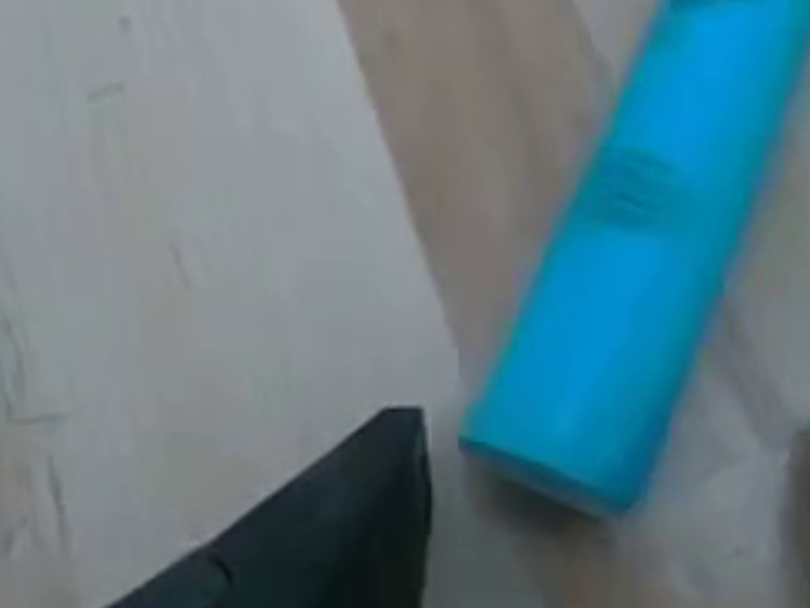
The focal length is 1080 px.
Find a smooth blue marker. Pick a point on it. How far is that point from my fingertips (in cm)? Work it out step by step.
Where the fingertips would meet: at (618, 445), depth ≈ 10.9 cm
Smooth blue marker: at (712, 91), depth ≈ 9.8 cm
Forward = object depth - fingertip depth = 9.8 - 10.9 = -1.1 cm
Right of the fingertips ≈ 0.7 cm
Down from the fingertips ≈ -3.4 cm
Straight-line distance = √(forward² + right² + down²) = √((-1.1)² + 0.7² + (-3.4)²) = 3.6 cm
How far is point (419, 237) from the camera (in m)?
0.10
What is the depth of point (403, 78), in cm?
11.0
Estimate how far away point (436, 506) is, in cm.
9.8
